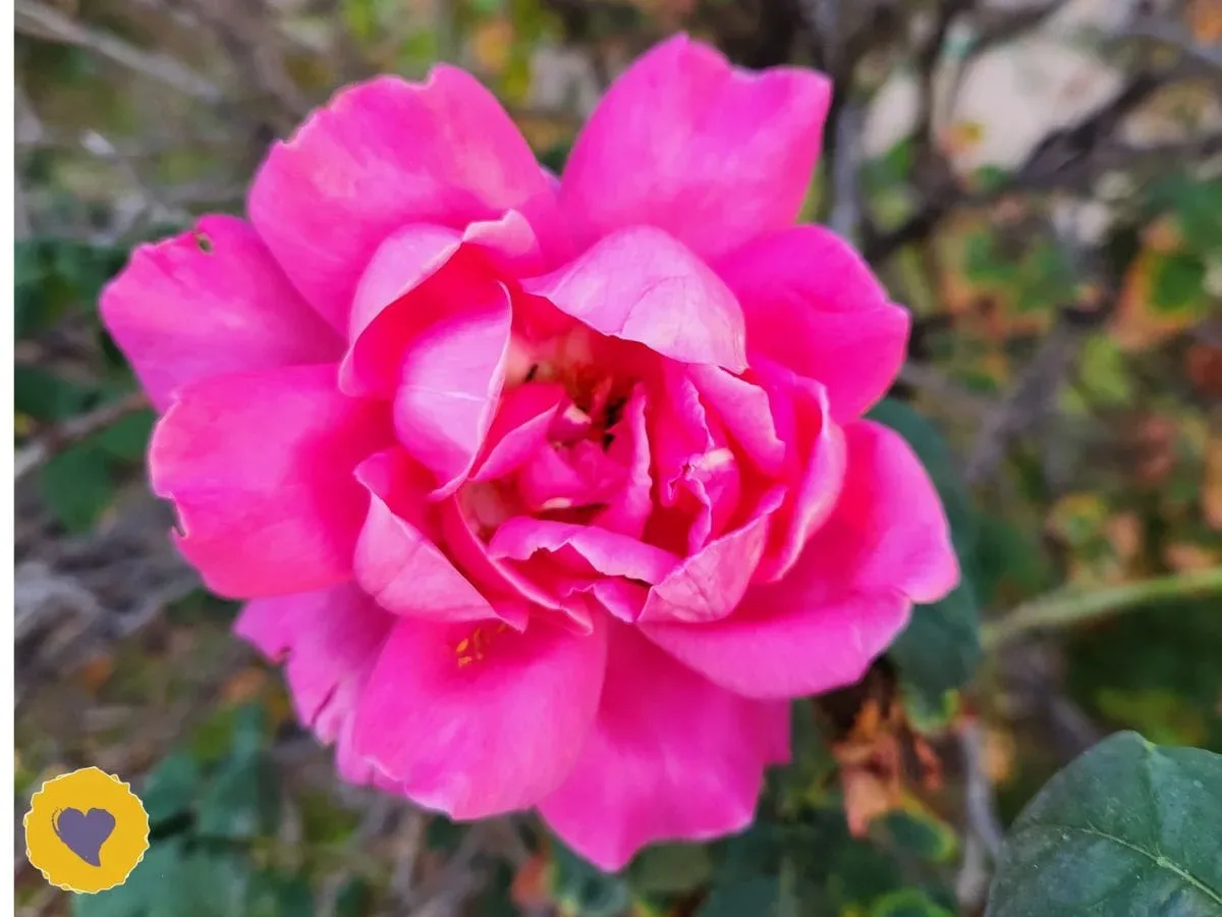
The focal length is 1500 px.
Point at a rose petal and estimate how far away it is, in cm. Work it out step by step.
Pixel: (390, 177)
Endpoints: (258, 228), (517, 130)
Size in pixels = sqrt((517 - 258)^2 + (228 - 130)^2) = 277 px
True size: about 2.9 cm
Depth = focal length * true size / size in pixels = 1500 * 2.9 / 277 = 15.7 cm
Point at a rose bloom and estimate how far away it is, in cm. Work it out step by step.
Pixel: (542, 440)
Endpoints: (255, 190), (841, 685)
Size in pixels = sqrt((841 - 255)^2 + (685 - 190)^2) = 767 px
True size: about 8.1 cm
Depth = focal length * true size / size in pixels = 1500 * 8.1 / 767 = 15.8 cm
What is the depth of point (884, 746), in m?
0.199
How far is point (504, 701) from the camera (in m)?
0.157
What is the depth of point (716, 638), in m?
0.155
